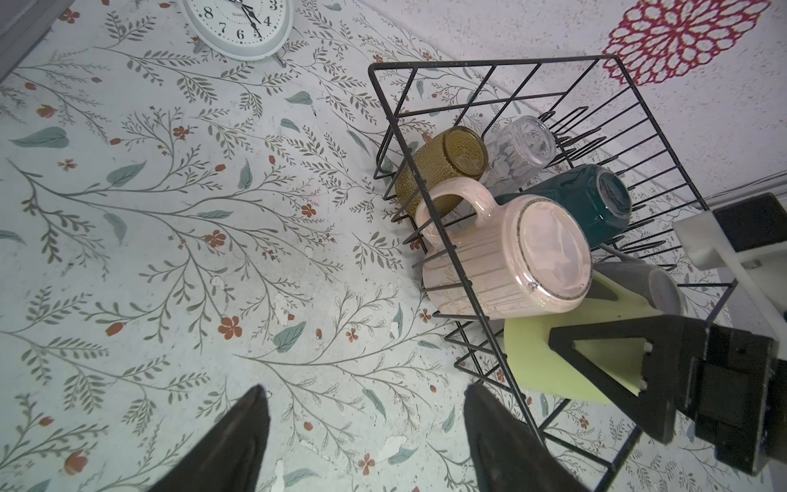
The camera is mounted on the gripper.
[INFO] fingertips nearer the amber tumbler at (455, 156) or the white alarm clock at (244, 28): the amber tumbler
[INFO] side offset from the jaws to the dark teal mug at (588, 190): right by 188 mm
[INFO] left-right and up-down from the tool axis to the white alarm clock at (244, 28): left by 125 mm, up by 142 mm
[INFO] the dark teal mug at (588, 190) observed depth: 241 mm
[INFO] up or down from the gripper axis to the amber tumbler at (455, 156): up
